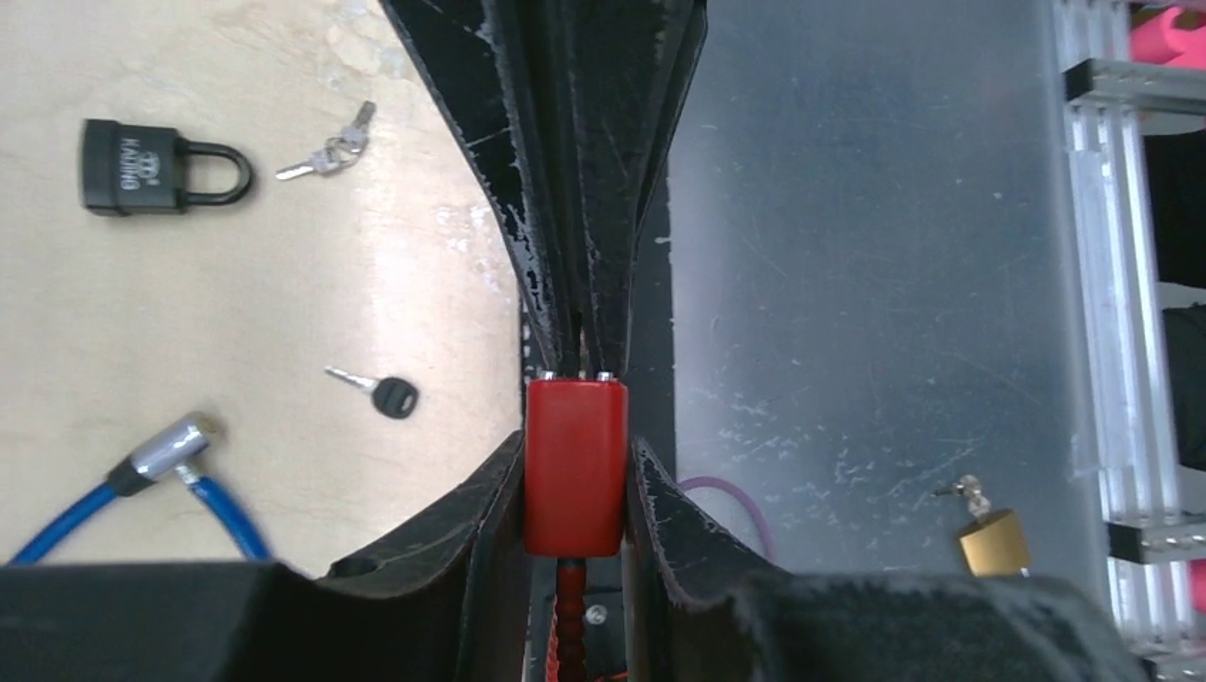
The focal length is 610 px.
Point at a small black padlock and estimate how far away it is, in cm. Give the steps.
Position in the image: (131, 155)
Opposite edges: (167, 128), (167, 212)
Size in pixels = 212 - 128 = 84 px
Actual size ≈ 5.3 cm
Depth = focal length · actual size / size in pixels = 610 · 5.3 / 84 = 38.5 cm
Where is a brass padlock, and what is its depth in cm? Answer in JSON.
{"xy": [994, 547], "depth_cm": 48.7}
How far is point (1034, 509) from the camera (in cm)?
51.8
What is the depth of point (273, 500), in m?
0.391
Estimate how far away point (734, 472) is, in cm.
45.8
